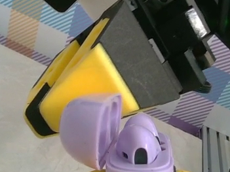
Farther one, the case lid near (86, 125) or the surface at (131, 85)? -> The surface at (131, 85), I'd say.
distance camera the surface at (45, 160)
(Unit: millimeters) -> It's 423 mm away.
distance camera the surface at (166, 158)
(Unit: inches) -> Roughly 2.8 in from the viewpoint.
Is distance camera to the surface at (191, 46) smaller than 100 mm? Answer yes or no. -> no
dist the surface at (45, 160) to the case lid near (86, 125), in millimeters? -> 381 mm
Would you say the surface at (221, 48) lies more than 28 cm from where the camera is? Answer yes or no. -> yes
